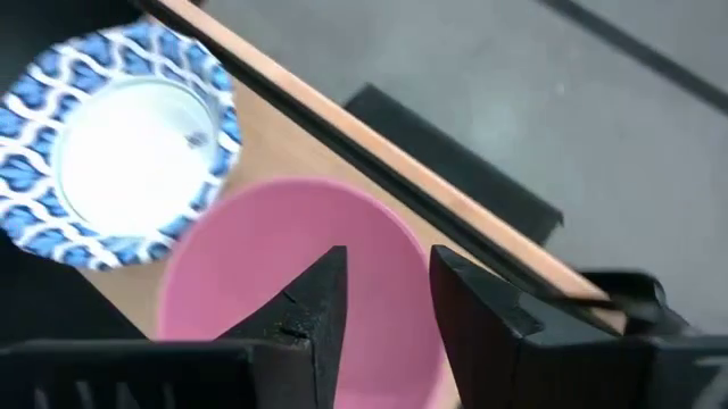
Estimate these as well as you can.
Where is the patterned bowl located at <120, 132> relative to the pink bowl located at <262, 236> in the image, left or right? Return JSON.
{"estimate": "left"}
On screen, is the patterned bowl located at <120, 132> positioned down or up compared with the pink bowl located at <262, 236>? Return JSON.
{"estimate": "up"}
